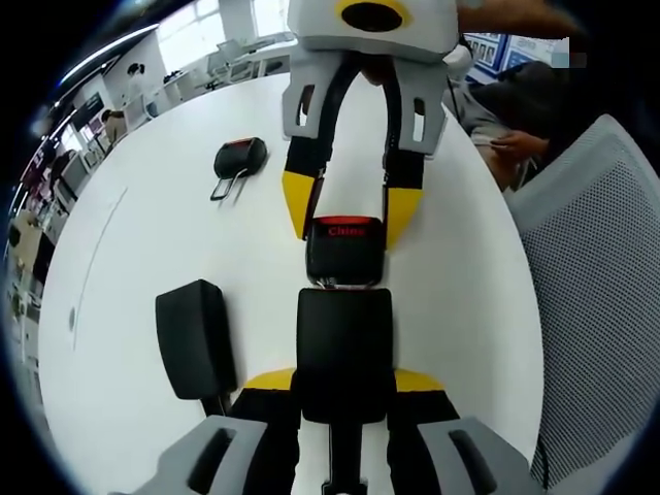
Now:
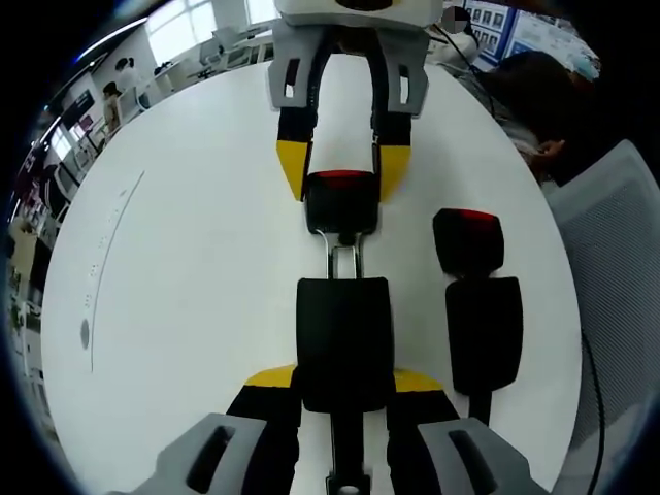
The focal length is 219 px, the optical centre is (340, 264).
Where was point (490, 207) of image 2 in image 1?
hidden
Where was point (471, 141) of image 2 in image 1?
hidden
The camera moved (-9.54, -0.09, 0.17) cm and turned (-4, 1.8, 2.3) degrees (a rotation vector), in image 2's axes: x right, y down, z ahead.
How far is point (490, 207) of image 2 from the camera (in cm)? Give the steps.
Same point in image 1: hidden, so can't triangulate
Depth: about 17.4 cm
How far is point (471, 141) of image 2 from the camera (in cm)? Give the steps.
Same point in image 1: hidden, so can't triangulate
Depth: about 21.3 cm
